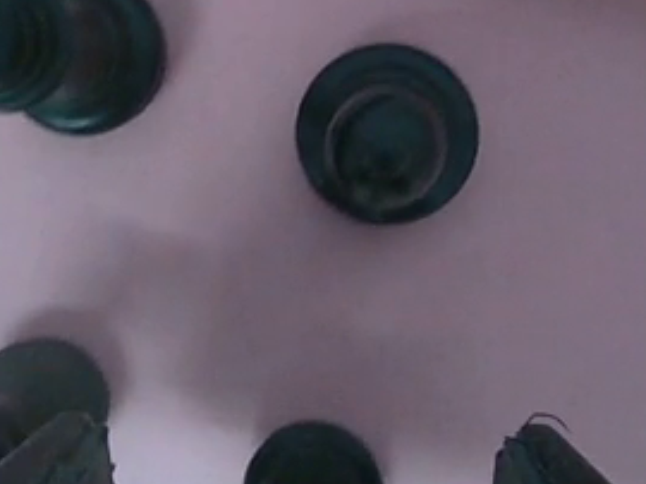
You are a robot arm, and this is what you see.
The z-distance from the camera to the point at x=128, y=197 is 109 mm.
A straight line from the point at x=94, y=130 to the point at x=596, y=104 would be 56 mm long.
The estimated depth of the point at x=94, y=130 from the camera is 104 mm.
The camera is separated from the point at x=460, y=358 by 108 mm.
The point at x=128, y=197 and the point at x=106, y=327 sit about 16 mm from each other.
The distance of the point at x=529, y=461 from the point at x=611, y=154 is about 37 mm.
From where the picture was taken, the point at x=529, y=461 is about 83 mm away.
